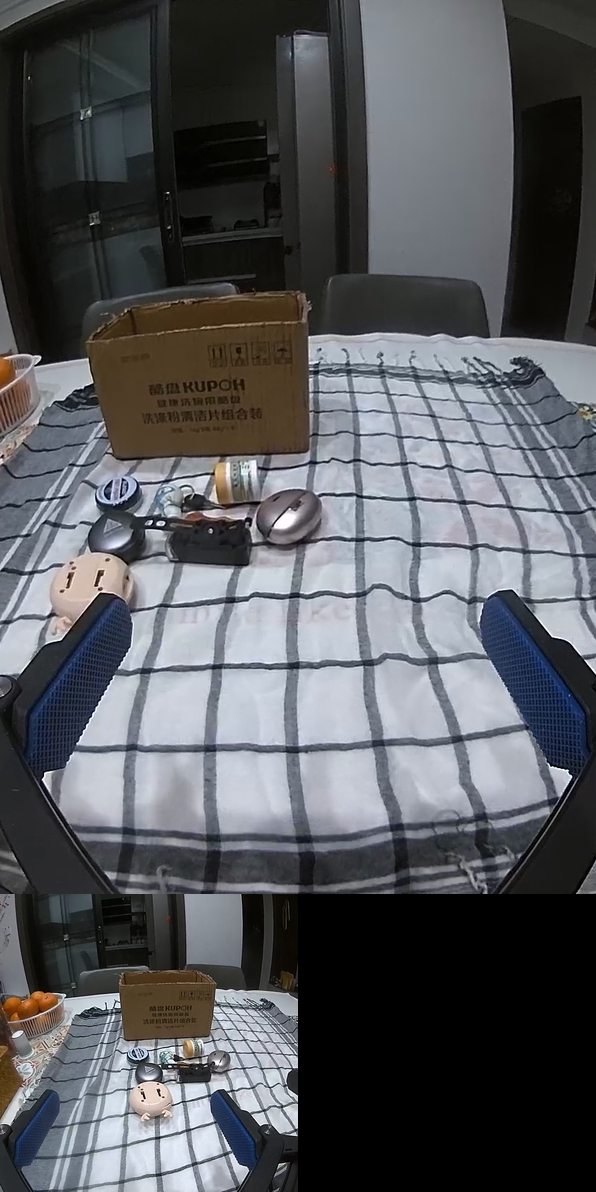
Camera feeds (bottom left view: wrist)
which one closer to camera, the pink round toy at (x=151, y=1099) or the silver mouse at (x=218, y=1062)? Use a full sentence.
Between the pink round toy at (x=151, y=1099) and the silver mouse at (x=218, y=1062), the one more in the foreground is the pink round toy.
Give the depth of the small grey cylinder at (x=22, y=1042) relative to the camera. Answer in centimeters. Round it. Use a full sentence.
From the lens, the small grey cylinder at (x=22, y=1042) is about 40 cm away.
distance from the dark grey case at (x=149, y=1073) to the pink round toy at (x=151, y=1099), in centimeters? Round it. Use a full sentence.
As the crow flies, the dark grey case at (x=149, y=1073) to the pink round toy at (x=151, y=1099) is 7 cm.
